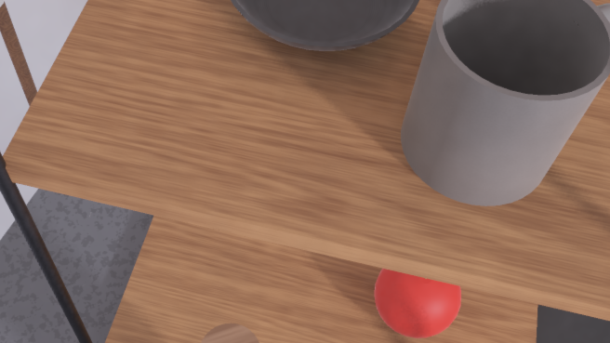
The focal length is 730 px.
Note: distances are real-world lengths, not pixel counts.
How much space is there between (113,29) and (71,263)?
33.7 centimetres

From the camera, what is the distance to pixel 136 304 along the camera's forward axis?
659 mm

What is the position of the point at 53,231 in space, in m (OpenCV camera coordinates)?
(-0.251, 0.060, 0.711)

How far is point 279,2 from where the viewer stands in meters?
0.445

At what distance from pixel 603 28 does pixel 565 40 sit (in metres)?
0.029

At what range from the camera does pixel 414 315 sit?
2.012 feet

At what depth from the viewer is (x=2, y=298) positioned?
668mm

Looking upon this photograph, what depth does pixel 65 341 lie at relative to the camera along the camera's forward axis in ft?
2.133

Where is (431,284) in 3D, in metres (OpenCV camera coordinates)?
(0.107, 0.096, 0.617)

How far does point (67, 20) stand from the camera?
1.935m

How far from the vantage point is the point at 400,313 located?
618 mm

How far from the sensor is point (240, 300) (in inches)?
26.35

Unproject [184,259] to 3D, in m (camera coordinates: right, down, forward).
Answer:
(-0.115, 0.085, 0.688)

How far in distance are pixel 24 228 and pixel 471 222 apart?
252 millimetres

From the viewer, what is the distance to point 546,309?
704 millimetres
